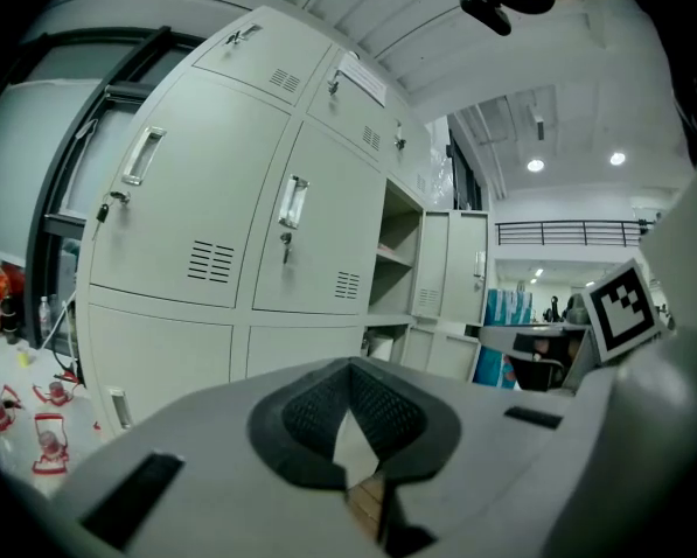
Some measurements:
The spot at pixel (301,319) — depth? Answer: Approximately 0.355m
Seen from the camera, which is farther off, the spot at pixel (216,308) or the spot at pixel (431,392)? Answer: The spot at pixel (216,308)
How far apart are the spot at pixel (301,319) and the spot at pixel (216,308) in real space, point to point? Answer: Approximately 0.164m
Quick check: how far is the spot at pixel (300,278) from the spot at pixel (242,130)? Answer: Approximately 0.317m
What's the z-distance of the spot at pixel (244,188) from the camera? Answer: Approximately 0.263m
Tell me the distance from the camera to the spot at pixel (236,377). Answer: Approximately 0.273m
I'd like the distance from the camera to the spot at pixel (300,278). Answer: Approximately 0.348m
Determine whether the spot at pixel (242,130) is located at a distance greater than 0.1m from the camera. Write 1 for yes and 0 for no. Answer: 1
